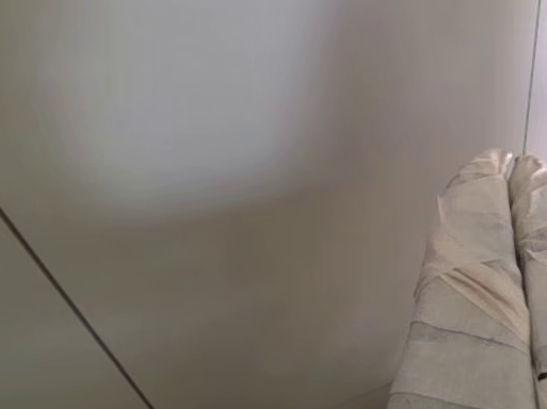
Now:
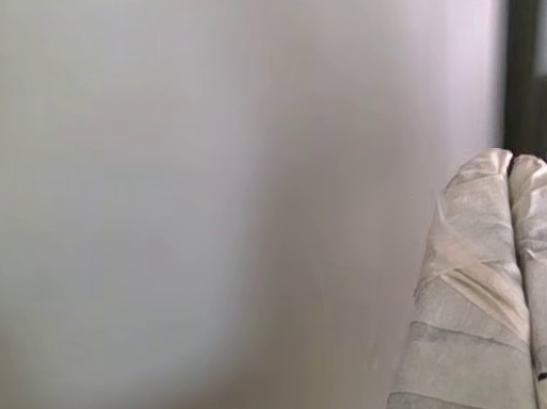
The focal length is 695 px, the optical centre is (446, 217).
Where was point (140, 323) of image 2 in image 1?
[191, 90]
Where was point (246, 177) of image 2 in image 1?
out of view
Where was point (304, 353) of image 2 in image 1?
[370, 168]
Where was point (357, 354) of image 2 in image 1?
[427, 182]
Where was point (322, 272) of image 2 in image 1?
[399, 71]
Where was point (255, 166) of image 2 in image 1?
out of view
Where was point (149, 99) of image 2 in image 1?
out of view
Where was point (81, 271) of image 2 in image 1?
[125, 6]
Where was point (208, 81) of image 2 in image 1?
out of view
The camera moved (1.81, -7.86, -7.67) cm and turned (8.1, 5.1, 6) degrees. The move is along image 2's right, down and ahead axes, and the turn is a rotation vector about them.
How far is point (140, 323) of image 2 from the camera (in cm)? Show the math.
Same point in image 1: (191, 90)
Lens distortion: small
Without the rotation = (191, 90) rotated by (-8.1, -5.1, -6) degrees = (115, 218)
Shift in y = 218 - 323 = -105 px
Pixels from centre = 218 - 217 = 1 px
Depth = (focal length * move down - pixels from centre * move ahead) / shift = (695 * (-7.86) - 1 * (-7.67)) / (-105) = (-5462.7 - (-7.67)) / (-105) = -5455.03 / (-105) = 52.0 cm
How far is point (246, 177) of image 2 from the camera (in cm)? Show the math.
Same point in image 1: out of view, so can't triangulate
Depth by eye: about 50.7 cm
